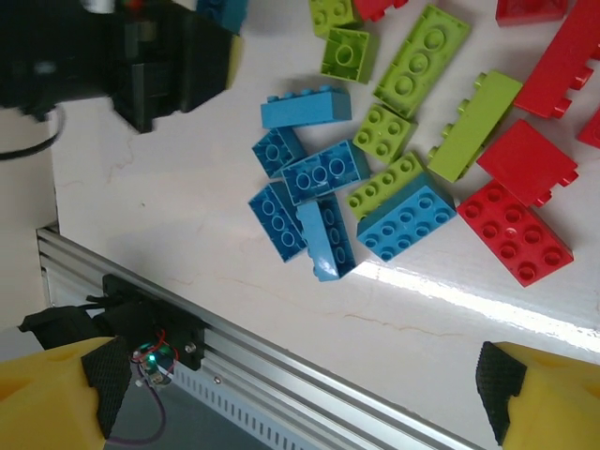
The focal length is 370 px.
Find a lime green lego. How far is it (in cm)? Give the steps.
Pixel: (438, 35)
Edge pixels: (399, 48), (441, 74)
Size in pixels = √((441 - 399)² + (74 - 48)²) = 49 px
Physical size ≈ 3.3 cm
Distance = focal length × physical size / size in pixels = 370 × 3.3 / 49 = 24.9 cm
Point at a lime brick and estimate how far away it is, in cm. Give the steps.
Pixel: (386, 183)
Edge pixels: (352, 210), (418, 158)
Size in pixels = √((418 - 352)² + (210 - 158)²) = 84 px
Physical size ≈ 6.1 cm
Distance = focal length × physical size / size in pixels = 370 × 6.1 / 84 = 26.9 cm
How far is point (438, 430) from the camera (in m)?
0.300
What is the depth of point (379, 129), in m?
0.253
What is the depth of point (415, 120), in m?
0.257
